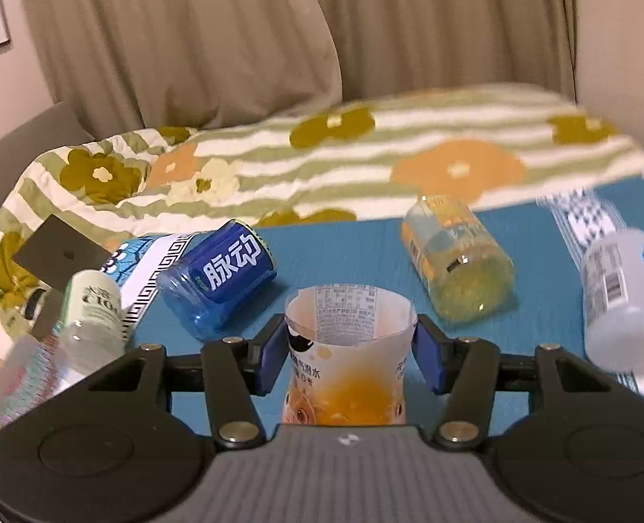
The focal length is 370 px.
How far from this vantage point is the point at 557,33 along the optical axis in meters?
0.941

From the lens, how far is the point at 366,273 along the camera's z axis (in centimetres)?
30.5

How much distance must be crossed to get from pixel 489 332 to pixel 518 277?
0.058m

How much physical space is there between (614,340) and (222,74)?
1.470 meters

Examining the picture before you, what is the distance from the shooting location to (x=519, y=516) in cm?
3.6

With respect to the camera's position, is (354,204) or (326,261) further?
(354,204)

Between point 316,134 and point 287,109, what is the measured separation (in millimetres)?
383

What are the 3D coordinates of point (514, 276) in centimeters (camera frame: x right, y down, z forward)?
(12.5, 1.1, 22.2)

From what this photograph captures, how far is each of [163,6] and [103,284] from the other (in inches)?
53.39

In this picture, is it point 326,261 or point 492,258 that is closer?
point 492,258

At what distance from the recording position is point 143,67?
50.25 inches

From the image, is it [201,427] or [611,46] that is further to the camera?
[611,46]

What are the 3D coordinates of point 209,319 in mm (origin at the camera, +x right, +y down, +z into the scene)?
(-84, 44, 269)

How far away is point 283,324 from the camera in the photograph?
0.132 meters

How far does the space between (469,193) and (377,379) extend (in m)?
0.629

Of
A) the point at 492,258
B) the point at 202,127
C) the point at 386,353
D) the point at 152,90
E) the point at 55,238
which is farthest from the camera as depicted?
the point at 202,127

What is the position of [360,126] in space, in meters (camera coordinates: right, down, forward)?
(0.105, -0.372, 0.982)

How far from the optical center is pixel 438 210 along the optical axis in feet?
0.825

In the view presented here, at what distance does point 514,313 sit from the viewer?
234 millimetres

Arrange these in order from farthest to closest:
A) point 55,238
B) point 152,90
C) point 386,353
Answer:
1. point 152,90
2. point 55,238
3. point 386,353

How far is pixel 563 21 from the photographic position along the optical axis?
0.888m

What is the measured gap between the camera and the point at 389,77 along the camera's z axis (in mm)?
1253

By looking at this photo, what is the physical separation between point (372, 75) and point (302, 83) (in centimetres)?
26.5
